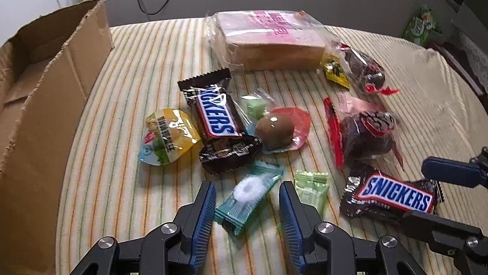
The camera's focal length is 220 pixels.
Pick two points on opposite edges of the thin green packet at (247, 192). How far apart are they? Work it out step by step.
Physical span ≈ 1.7 cm
Endpoints: (236, 184), (259, 201)
Apparent span = √((259 − 236)² + (201 − 184)²) = 29 px
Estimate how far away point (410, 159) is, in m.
0.157
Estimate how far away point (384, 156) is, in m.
0.155
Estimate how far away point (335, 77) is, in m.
0.202
